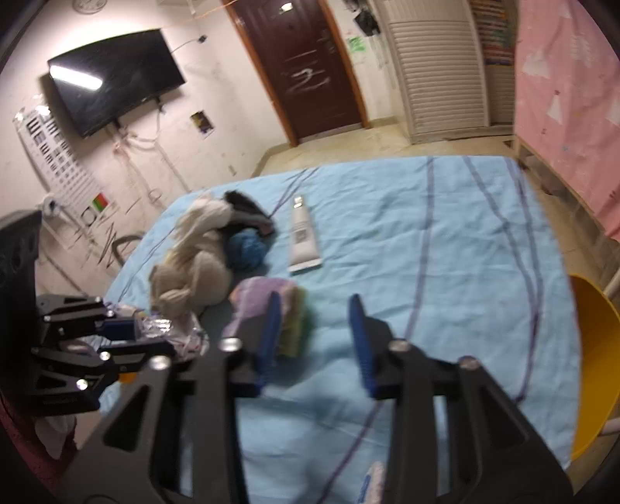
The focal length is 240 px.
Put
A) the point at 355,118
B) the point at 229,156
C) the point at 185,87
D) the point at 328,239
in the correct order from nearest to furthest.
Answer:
1. the point at 328,239
2. the point at 185,87
3. the point at 229,156
4. the point at 355,118

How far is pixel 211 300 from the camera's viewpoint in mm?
178

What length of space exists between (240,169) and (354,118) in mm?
1285

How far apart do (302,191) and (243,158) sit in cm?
207.5

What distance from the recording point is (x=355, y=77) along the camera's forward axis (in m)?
1.88

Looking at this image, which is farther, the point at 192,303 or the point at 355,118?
the point at 355,118

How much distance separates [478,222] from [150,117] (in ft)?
5.33

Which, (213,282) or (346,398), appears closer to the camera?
(346,398)

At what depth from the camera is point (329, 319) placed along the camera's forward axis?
152mm

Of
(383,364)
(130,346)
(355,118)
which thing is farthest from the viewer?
(355,118)

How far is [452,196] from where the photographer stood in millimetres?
186

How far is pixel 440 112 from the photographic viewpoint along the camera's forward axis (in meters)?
1.49

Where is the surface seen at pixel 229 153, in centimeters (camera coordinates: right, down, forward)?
(-73.5, -79.4, 188.1)

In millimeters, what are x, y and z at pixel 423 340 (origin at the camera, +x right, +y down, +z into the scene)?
(62, 54, 117)

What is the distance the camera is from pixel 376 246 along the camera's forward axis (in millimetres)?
182

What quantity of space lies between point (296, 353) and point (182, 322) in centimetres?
9.0

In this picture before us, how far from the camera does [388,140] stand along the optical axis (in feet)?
6.33

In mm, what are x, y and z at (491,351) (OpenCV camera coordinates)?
(100, 60, 96)

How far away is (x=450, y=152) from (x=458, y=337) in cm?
184.9

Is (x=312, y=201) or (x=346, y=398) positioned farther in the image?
(x=312, y=201)

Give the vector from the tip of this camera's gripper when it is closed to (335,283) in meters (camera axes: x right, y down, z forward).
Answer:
(0.014, -0.008, 0.043)

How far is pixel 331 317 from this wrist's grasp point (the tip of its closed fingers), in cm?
2.8

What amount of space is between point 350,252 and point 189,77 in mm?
2052

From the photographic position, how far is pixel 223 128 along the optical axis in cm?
181.8

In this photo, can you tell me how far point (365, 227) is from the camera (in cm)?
20.0

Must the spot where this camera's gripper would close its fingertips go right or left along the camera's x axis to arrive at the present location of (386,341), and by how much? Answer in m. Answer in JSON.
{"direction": "right", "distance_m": 0.027}

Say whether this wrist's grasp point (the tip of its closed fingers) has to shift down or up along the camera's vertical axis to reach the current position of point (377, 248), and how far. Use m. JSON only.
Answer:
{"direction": "up", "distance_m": 0.033}
